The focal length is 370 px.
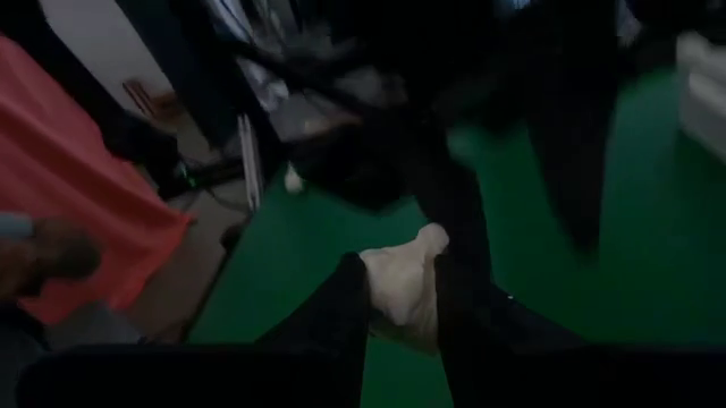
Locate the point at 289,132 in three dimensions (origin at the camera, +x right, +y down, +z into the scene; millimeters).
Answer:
(-149, -146, 725)

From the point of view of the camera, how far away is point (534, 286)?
11.67 inches

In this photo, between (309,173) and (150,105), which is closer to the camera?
(309,173)

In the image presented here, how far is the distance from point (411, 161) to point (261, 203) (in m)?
0.467

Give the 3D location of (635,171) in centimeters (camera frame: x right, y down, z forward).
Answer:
(26.1, -3.3, 35.3)

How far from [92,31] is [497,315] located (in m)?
3.878

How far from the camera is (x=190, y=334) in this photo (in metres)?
0.396

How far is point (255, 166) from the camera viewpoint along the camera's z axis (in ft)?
1.962

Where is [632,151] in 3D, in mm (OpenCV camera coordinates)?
(274, -57, 376)

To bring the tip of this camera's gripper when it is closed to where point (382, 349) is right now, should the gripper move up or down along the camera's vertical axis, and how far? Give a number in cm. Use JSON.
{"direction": "down", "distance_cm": 9.9}

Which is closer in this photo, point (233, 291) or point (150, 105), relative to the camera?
point (233, 291)

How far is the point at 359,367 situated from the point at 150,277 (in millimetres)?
2663

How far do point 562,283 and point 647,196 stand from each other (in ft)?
0.406

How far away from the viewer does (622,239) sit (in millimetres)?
301

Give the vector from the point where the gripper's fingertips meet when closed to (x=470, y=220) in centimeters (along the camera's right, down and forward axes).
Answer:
(2.8, -1.3, 2.7)

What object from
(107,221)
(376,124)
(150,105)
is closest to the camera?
(376,124)

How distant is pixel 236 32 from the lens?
1.793 feet

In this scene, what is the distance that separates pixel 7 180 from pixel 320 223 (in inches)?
78.88

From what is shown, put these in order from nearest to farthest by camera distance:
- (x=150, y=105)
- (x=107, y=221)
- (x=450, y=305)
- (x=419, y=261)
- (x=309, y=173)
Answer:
(x=450, y=305) < (x=419, y=261) < (x=309, y=173) < (x=107, y=221) < (x=150, y=105)

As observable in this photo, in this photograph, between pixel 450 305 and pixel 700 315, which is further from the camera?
pixel 700 315

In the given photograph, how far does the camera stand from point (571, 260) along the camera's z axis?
0.303 meters

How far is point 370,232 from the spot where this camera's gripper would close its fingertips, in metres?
0.315

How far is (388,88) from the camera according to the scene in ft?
0.550

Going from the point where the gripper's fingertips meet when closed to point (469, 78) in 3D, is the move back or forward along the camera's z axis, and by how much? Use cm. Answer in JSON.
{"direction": "forward", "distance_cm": 3.3}

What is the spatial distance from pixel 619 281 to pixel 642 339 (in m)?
0.048

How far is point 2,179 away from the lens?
1662 millimetres

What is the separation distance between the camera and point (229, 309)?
406 mm
